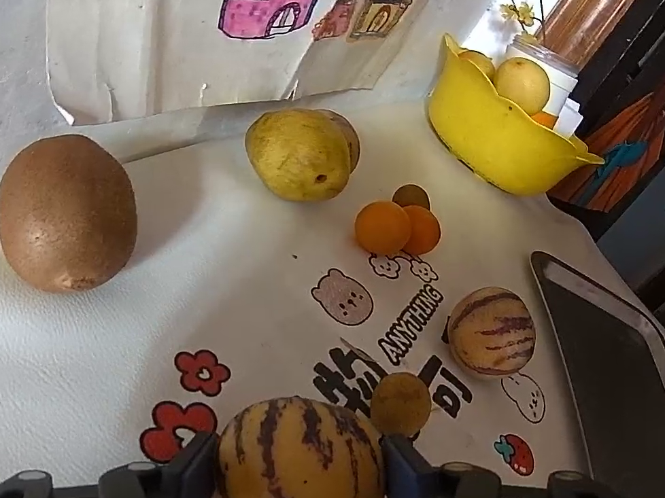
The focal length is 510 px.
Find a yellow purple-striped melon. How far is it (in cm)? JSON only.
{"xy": [302, 479], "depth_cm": 12.3}
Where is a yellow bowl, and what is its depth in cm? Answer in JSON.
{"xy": [499, 146], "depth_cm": 45.1}
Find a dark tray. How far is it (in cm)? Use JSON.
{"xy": [615, 384], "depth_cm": 35.9}
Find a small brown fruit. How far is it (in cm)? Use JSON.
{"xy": [400, 404], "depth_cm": 20.5}
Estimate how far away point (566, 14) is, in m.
0.478
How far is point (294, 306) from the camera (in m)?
0.241
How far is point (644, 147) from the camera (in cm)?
101.2
